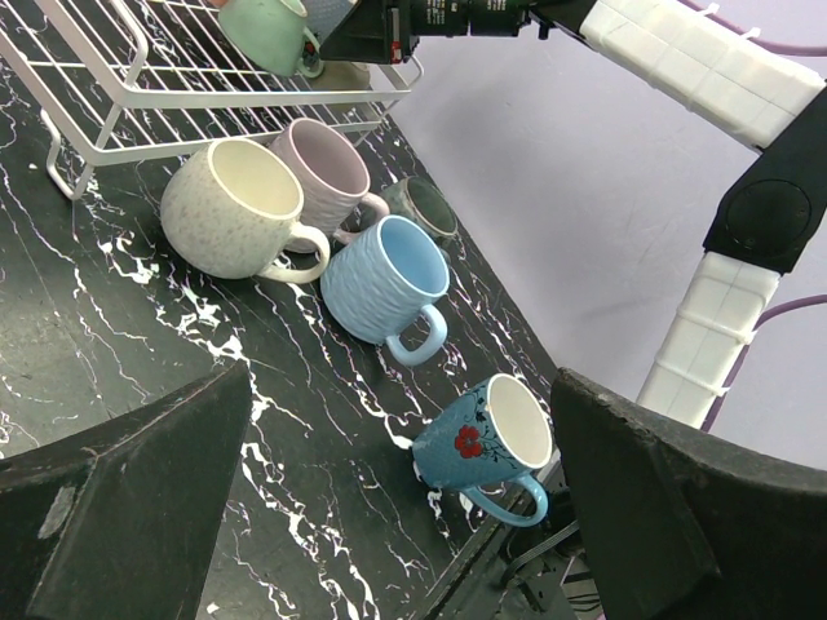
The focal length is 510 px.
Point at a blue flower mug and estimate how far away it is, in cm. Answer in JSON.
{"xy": [489, 438], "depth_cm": 38.8}
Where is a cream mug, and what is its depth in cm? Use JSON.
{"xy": [230, 203], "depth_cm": 34.4}
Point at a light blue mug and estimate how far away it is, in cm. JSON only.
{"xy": [389, 278], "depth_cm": 43.9}
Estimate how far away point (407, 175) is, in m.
0.754
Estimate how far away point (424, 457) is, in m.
0.444
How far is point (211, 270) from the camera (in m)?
0.379
